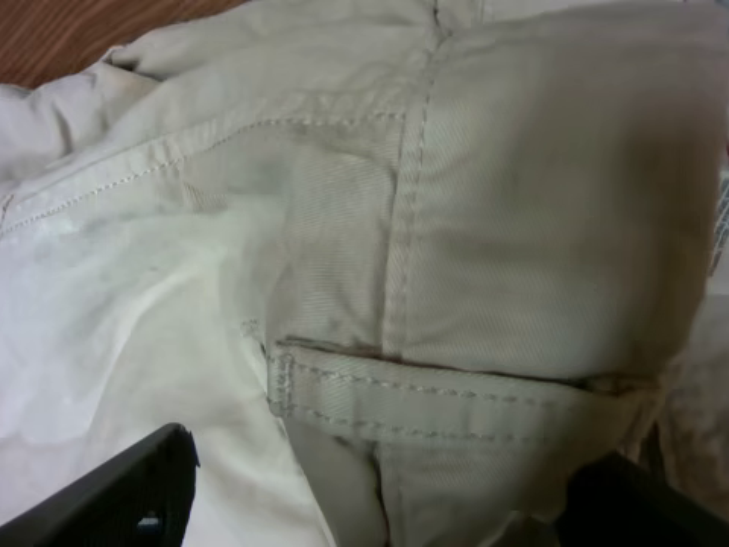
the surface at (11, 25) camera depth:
0.230 m
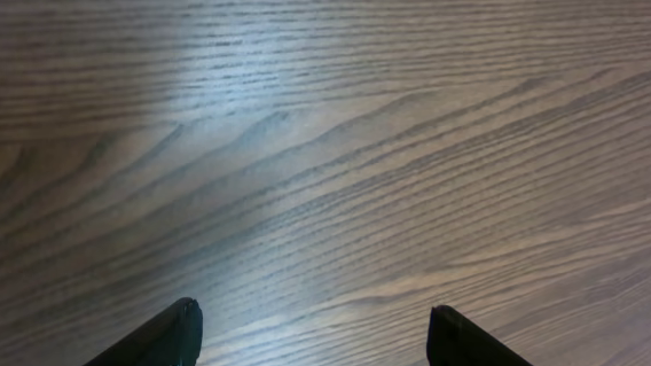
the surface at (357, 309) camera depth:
0.242 m
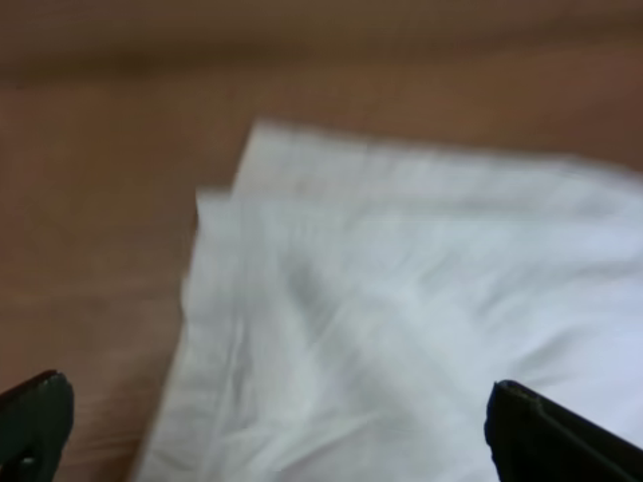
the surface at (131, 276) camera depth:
0.232 m
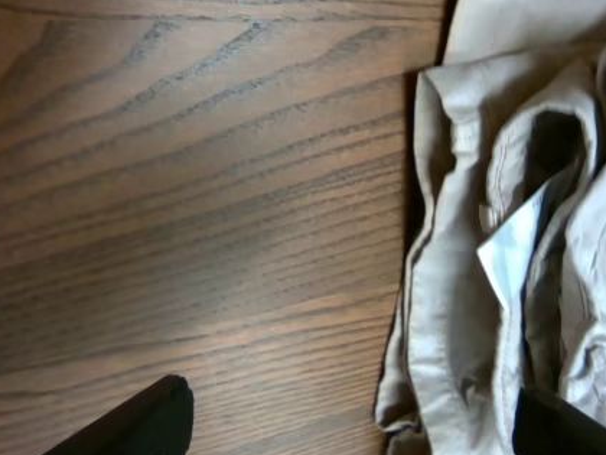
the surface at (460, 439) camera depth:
0.272 m
